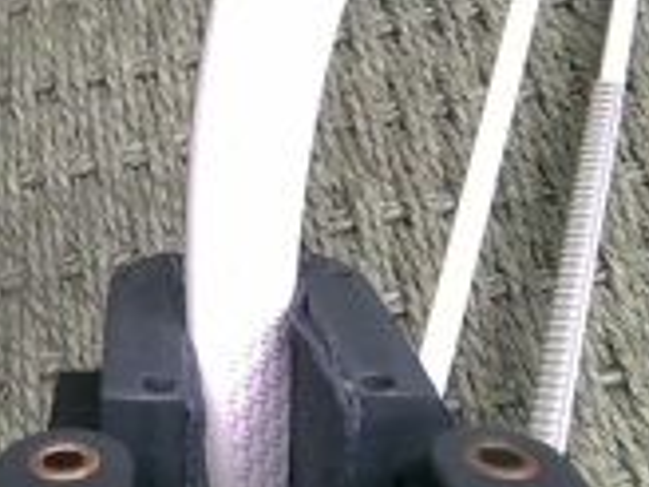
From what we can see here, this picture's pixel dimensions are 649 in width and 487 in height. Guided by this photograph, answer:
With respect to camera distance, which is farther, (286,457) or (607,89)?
(607,89)

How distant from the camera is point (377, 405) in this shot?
79 millimetres

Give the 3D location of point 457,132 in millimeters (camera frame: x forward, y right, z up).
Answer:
(225, 31, 27)

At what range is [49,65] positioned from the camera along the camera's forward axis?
216mm

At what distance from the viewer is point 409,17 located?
237 mm

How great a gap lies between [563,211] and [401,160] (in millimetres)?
39

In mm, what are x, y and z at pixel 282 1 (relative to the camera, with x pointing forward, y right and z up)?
(85, -4, 23)

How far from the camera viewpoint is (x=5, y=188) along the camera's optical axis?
199 mm

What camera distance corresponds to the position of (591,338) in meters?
0.207

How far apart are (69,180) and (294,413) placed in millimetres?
131

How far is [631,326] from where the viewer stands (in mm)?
210

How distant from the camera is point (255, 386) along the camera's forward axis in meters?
0.090

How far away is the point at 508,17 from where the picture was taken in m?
0.242

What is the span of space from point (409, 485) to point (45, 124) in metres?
0.159

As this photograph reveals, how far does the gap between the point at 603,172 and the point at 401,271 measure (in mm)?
54

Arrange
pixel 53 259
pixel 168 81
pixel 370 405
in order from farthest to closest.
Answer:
pixel 168 81
pixel 53 259
pixel 370 405

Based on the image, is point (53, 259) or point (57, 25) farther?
point (57, 25)

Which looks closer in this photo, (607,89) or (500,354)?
(500,354)

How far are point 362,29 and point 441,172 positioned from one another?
0.149 feet

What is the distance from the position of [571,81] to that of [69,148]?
12.8 cm

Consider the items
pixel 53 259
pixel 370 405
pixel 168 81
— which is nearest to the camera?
pixel 370 405

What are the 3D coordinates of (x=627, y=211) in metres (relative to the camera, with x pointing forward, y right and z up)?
(0.222, 0.069, 0.007)

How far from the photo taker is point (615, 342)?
0.680 feet
